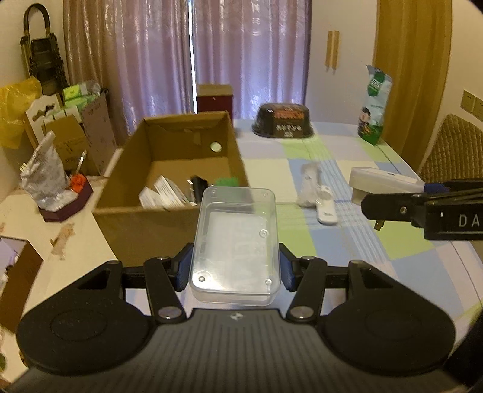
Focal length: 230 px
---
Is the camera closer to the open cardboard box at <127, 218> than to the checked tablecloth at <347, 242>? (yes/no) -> Yes.
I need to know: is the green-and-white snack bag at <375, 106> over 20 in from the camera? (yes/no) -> Yes.
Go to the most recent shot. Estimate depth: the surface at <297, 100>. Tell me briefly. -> Approximately 60.7 in.
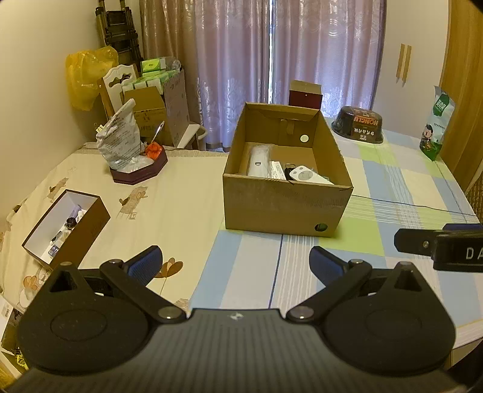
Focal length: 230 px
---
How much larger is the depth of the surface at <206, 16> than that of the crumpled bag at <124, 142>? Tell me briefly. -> Something like 9.8 in.
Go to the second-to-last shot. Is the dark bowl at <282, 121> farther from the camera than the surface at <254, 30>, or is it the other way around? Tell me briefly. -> The surface at <254, 30>.
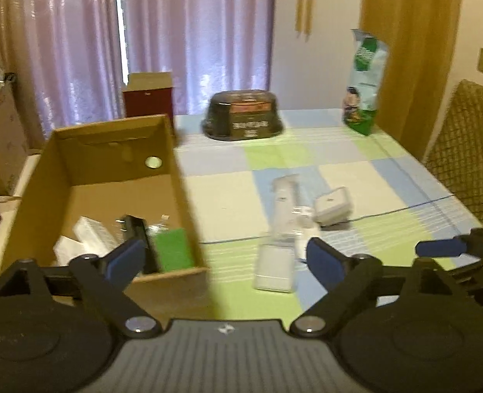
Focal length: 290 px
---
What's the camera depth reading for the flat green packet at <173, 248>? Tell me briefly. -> 10.7 in.
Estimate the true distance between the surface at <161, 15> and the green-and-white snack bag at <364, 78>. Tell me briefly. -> approx 44.7 in
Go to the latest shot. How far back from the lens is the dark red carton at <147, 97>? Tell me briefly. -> It's about 21.2 in away.
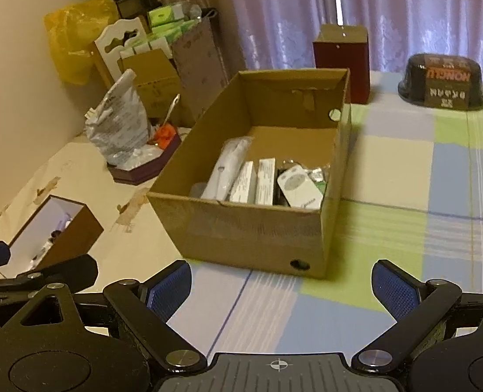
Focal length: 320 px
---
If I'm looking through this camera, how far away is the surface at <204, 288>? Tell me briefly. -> About 16.9 in.
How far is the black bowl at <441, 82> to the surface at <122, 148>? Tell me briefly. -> I get 40.9 in.
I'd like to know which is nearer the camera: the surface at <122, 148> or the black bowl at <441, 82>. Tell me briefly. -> Should be the black bowl at <441, 82>.
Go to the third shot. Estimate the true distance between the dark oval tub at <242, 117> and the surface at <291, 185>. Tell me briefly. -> About 9.0 in, straight-line.
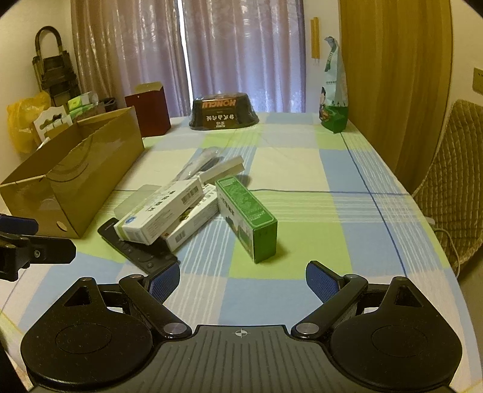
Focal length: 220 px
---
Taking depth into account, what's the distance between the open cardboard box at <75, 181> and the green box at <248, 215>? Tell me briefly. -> About 11.6 in, straight-line.
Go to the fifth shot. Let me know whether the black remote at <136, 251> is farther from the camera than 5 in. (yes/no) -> Yes.
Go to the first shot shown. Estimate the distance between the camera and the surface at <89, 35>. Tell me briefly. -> Depth: 44.1 in.
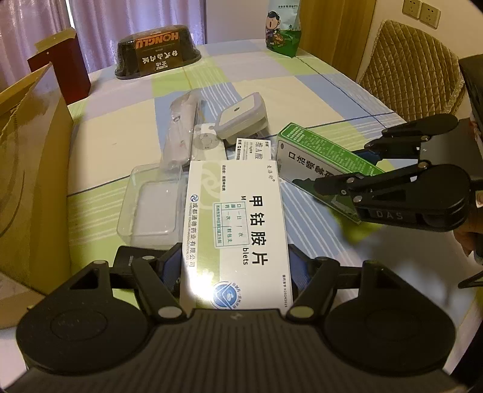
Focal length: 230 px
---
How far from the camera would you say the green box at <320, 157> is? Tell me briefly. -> That's 7.7 in.
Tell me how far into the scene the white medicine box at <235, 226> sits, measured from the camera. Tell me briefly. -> Maybe 5.8 in.
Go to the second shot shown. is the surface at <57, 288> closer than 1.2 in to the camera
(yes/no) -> No.
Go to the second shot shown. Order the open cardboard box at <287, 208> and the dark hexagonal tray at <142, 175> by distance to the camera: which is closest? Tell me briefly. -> The open cardboard box is in front.
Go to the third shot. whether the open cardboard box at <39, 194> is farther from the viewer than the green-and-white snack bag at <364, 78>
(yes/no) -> No.
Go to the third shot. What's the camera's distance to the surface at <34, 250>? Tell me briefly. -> It's roughly 11.6 in from the lens.
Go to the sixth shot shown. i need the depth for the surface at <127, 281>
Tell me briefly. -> Maybe 3.4 in.
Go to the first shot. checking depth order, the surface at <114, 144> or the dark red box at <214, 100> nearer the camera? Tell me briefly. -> The nearer one is the dark red box at <214, 100>.
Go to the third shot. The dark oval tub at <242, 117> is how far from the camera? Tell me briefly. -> The dark oval tub at <242, 117> sits about 25.7 in away.
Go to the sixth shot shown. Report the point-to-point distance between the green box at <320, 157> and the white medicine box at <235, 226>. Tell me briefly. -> It's about 4.2 in.
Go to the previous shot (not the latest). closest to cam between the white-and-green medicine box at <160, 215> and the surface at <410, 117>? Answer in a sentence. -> It looks like the white-and-green medicine box at <160, 215> is nearer.
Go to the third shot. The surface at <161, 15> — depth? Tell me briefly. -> It's 49.1 in away.
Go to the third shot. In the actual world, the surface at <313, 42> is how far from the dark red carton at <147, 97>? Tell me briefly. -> Just about 31.2 in.
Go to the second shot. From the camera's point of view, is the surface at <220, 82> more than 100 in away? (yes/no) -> No.
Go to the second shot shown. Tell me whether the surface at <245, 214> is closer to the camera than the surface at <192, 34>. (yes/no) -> Yes.
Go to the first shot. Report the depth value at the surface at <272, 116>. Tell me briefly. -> I'd say 26.0 in.
